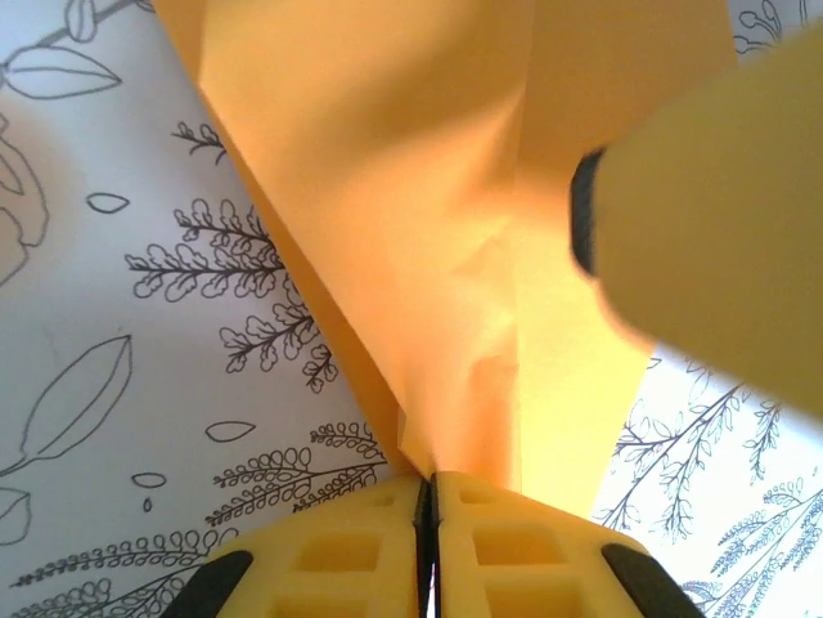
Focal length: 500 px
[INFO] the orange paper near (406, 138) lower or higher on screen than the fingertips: higher
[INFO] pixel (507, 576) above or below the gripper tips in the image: below
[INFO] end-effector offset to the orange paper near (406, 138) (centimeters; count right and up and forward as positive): [-0.3, 6.1, 1.5]
